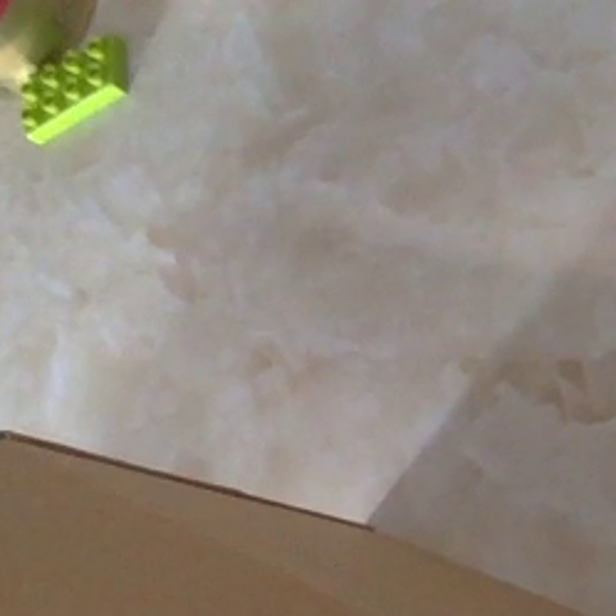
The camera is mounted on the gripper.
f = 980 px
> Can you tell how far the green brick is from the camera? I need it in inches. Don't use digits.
eighteen inches
